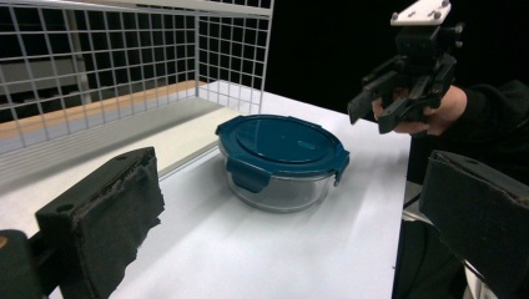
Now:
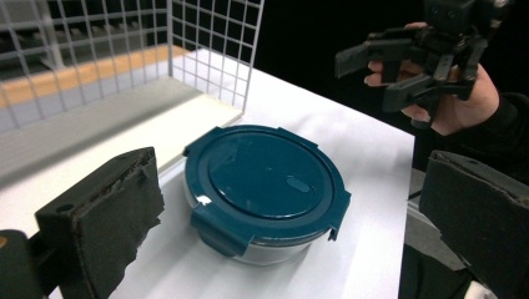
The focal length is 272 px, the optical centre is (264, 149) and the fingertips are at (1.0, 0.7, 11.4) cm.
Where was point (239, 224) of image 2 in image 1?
[264, 164]
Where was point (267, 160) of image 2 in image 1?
[281, 132]
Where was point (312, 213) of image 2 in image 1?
[319, 161]
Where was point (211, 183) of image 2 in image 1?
[240, 144]
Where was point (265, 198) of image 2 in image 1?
[281, 152]
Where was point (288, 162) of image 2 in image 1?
[298, 134]
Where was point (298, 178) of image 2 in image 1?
[307, 142]
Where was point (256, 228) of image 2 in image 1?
[276, 166]
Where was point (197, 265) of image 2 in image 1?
[230, 213]
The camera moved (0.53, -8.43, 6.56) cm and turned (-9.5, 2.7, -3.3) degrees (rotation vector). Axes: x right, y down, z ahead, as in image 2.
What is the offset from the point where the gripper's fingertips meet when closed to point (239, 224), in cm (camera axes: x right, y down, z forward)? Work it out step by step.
Match in image 1: (264, 164)
Lens distortion: small
With the camera's turn undone = (264, 164) rotated by (9.5, -2.7, 3.3) degrees = (252, 118)
Shift in y = 118 - 224 = -106 px
Pixels from centre = 118 - 149 = -31 px
Depth = (focal length · move down - pixels from centre · move ahead) / shift = (272 · (-8.43) - (-31) · 6.56) / (-106) = (-2292.96 - (-203.36)) / (-106) = -2089.6 / (-106) = 19.7 cm
Right of the camera = (x - centre x) · depth / focal length = (239 - 264) · 19.7 / 272 = -1.8 cm
Down from the camera = (y - centre y) · depth / focal length = (224 - 149) · 19.7 / 272 = 5.4 cm
Offset = (right, down, depth) - fingertips = (-1.8, 5.4, 19.7) - (1.0, 0.7, 11.4) = (-2.8, 4.7, 8.3) cm
Is that point where the fingertips would close? no
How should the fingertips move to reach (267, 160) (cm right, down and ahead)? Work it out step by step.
Match in image 1: (281, 132)
Lens distortion: small
With the camera's turn undone = (281, 132) rotated by (9.5, -2.7, 3.3) degrees = (271, 87)
Shift in y = 87 - 160 = -73 px
Pixels from centre = 87 - 149 = -62 px
Depth = (focal length · move down - pixels from centre · move ahead) / shift = (272 · (-8.43) - (-62) · 6.56) / (-73) = (-2292.96 - (-406.72)) / (-73) = -1886.24 / (-73) = 25.8 cm
Right of the camera = (x - centre x) · depth / focal length = (267 - 264) · 25.8 / 272 = 0.3 cm
Down from the camera = (y - centre y) · depth / focal length = (160 - 149) · 25.8 / 272 = 1.0 cm
Offset = (right, down, depth) - fingertips = (0.3, 1.0, 25.8) - (1.0, 0.7, 11.4) = (-0.7, 0.3, 14.4) cm
Is that point where the fingertips would close? no
